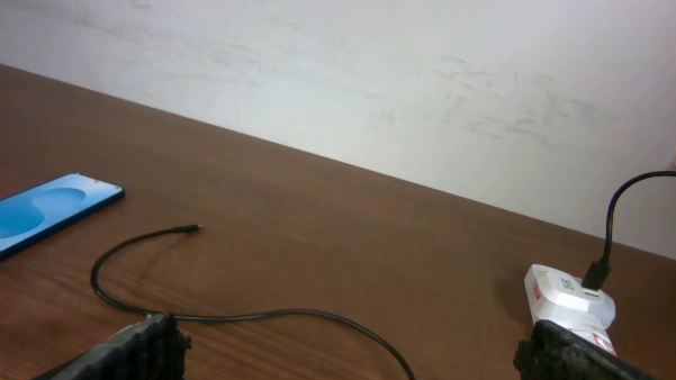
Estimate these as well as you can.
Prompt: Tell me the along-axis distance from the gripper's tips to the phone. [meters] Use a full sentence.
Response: Looking down the gripper's axis, the fingertips are behind the phone by 0.252 meters.

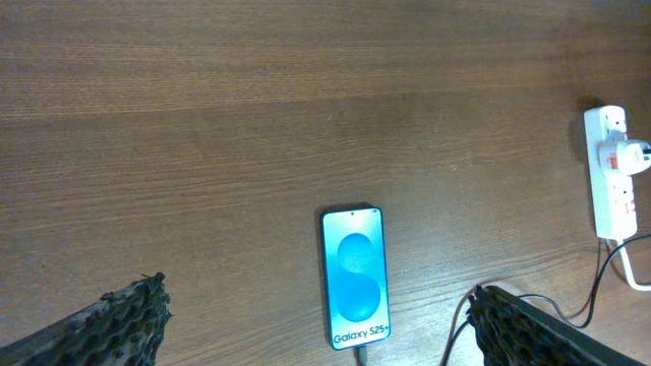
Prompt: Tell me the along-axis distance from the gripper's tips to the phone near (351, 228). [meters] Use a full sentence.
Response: Looking down the gripper's axis, the fingertips are behind the phone by 0.246 meters.

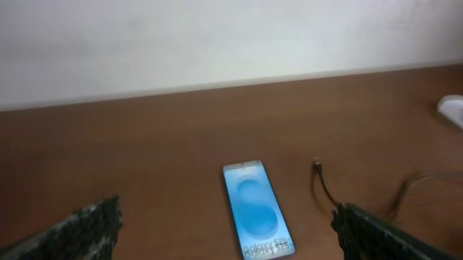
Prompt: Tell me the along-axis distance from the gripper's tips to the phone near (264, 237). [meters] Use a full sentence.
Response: Looking down the gripper's axis, the fingertips are behind the phone by 0.161 meters.

